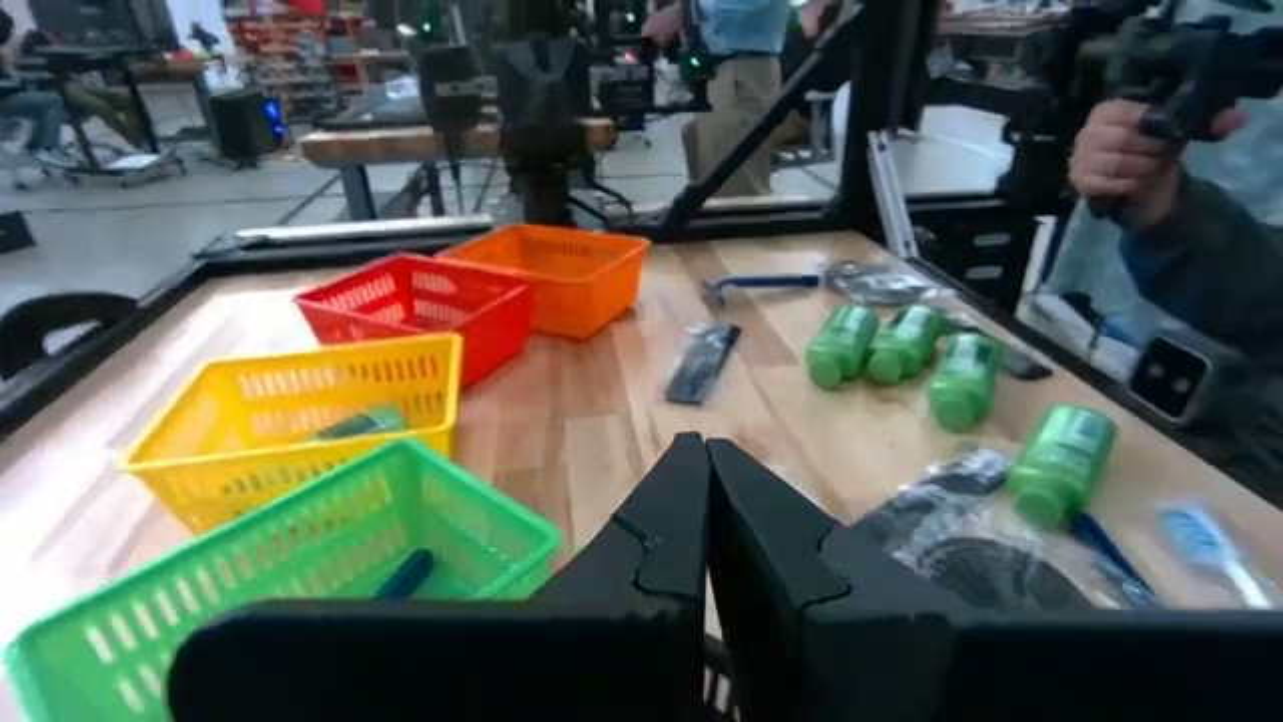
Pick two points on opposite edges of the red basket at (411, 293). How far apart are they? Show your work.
True size ≈ 19.5 cm
Opposite edges: (302, 294), (528, 337)
Size in the image = √((528 − 302)² + (337 − 294)²) = 230 px
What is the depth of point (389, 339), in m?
0.458
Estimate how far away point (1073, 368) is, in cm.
51.0
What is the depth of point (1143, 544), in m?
0.346
